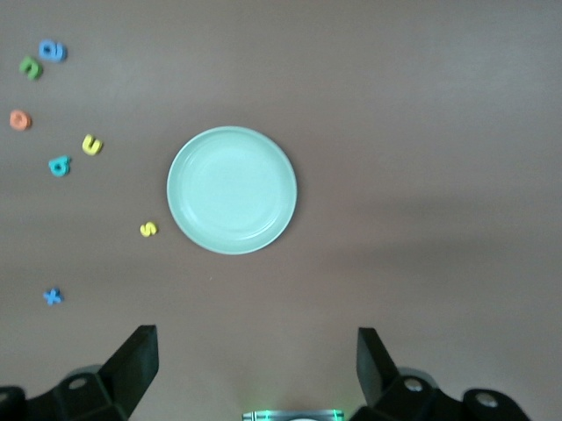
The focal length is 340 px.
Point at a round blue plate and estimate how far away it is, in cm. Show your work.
Position in the image: (231, 179)
Endpoints: (167, 190), (296, 190)
Size in pixels = 296 - 167 = 129 px
Physical size ≈ 19.7 cm
Distance = focal length * physical size / size in pixels = 340 * 19.7 / 129 = 51.9 cm
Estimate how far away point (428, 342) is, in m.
0.613
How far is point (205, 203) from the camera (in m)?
0.544
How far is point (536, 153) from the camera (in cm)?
53.0
